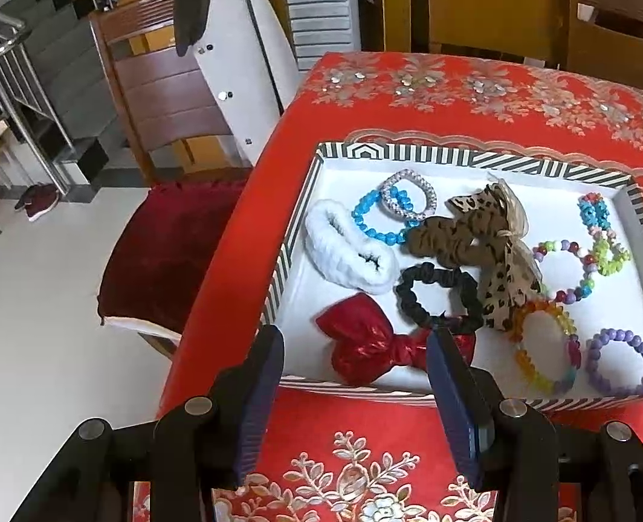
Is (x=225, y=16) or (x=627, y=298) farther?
(x=225, y=16)

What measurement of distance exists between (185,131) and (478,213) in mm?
795

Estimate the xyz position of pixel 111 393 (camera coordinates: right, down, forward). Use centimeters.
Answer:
(-71.1, 44.2, 105.3)

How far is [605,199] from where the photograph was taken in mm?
304

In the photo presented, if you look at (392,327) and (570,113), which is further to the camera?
(570,113)

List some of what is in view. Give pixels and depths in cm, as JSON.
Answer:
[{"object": "tabletop", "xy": [394, 495], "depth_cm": 20.0}, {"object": "red bow", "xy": [379, 344], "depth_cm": 24.2}, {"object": "black scrunchie", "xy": [440, 295], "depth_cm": 27.6}]

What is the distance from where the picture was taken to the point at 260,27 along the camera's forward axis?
0.679 meters

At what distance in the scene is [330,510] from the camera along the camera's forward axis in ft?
0.656

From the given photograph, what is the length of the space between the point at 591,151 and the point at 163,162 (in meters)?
1.814

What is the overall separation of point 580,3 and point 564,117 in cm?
55.5

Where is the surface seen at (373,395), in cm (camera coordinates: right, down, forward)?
(3.1, 8.3, 21.9)

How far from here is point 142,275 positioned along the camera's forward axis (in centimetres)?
74.7

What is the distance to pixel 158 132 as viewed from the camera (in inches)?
33.43

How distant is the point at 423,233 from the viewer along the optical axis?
288 mm

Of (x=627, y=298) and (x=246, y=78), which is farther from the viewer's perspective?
(x=246, y=78)

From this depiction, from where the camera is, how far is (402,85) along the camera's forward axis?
1.552ft

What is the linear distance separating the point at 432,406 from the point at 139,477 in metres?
0.203

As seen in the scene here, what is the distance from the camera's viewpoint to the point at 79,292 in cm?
132.7
